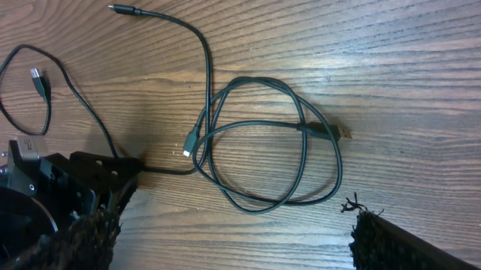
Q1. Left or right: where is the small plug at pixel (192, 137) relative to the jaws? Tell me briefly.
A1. Relative to the end effector, the small plug at pixel (192, 137) falls on the left.

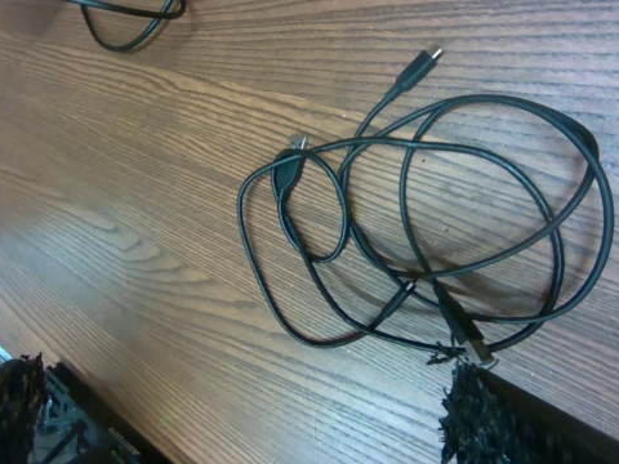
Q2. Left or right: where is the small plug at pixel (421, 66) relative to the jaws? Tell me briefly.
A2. Relative to the end effector, the small plug at pixel (421, 66) falls on the right.

